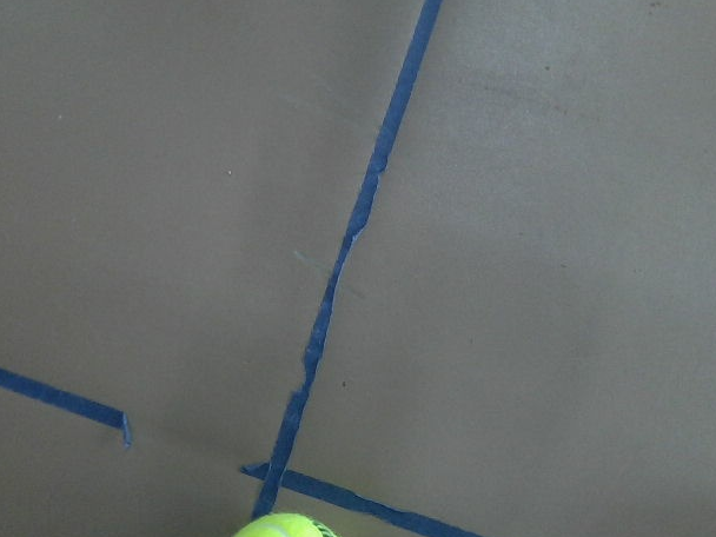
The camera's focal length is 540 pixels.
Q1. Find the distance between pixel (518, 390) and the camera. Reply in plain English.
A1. Pixel (518, 390) is at a depth of 30.0 cm.

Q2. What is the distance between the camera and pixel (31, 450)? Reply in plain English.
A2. Seen from the camera, pixel (31, 450) lies at a depth of 30.7 cm.

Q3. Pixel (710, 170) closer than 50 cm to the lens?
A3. yes

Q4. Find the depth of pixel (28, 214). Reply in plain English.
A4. In this image, the depth of pixel (28, 214) is roughly 32.3 cm.

